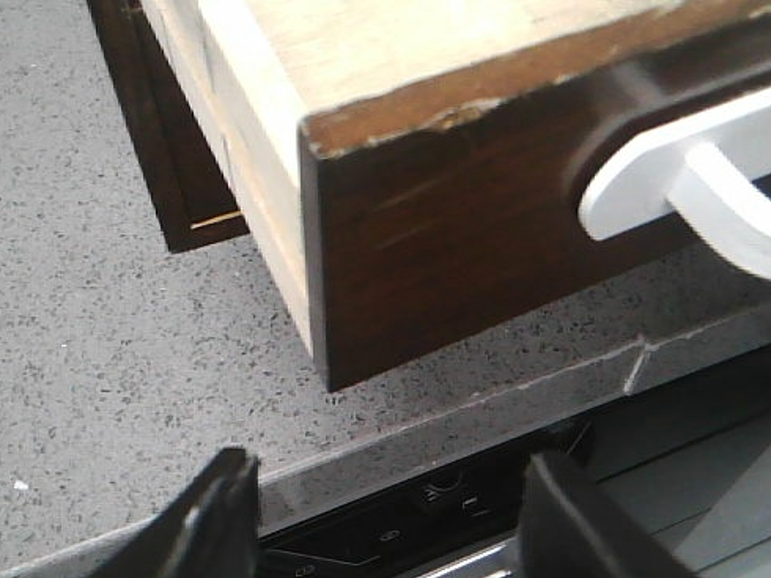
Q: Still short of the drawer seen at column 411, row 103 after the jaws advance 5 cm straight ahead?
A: No.
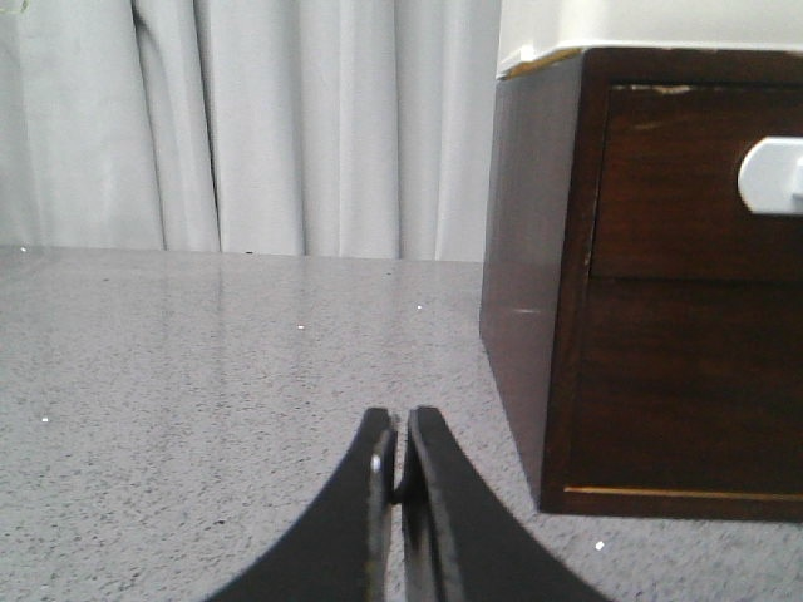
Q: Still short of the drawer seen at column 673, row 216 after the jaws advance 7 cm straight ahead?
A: Yes.
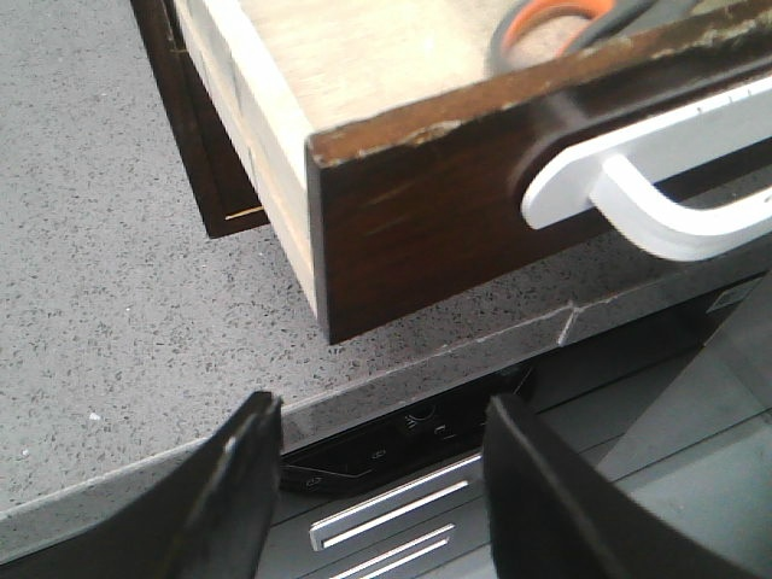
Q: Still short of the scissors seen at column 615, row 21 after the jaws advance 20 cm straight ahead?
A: No.
